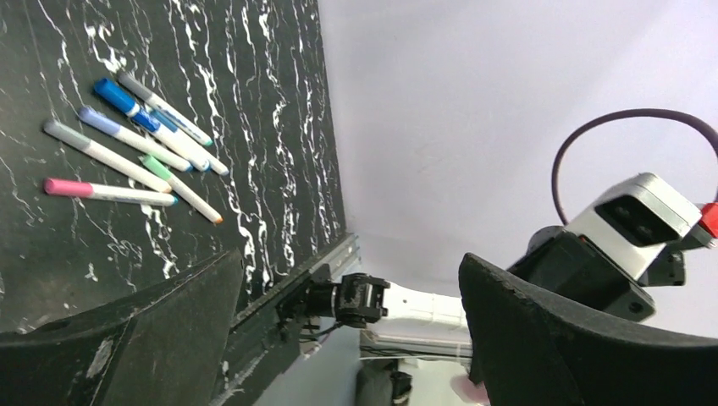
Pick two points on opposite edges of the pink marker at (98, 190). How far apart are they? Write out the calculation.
Real size ~ 12.2 cm
Edge pixels: (44, 185), (177, 199)
Apparent size = sqrt((177 - 44)**2 + (199 - 185)**2) = 134 px
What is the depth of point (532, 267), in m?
0.271
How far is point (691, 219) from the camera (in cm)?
22.4
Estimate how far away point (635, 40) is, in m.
0.658
